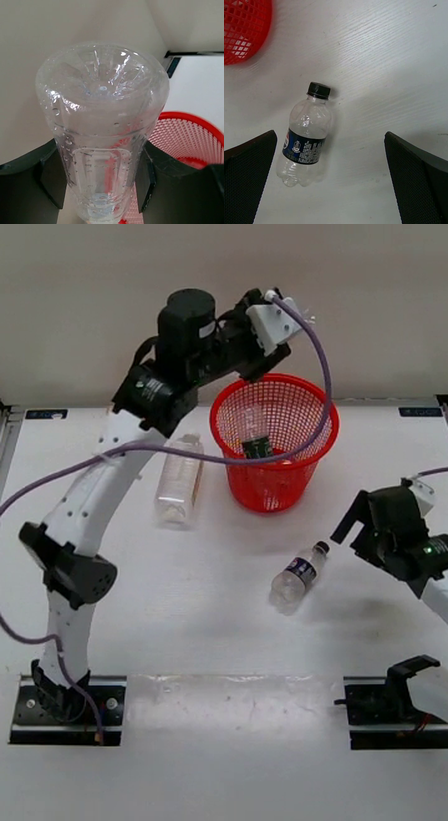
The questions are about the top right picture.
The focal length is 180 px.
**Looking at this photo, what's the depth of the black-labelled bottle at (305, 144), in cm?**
Its depth is about 24.7 centimeters.

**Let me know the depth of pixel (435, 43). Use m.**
Pixel (435, 43) sits about 0.223 meters away.

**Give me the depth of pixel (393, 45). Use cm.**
Somewhere near 23.9 centimeters.

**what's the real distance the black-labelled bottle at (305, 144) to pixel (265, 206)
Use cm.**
I'd say 21.8 centimeters.

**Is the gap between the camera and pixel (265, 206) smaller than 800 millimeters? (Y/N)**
Y

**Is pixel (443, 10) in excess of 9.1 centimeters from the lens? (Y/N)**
Y

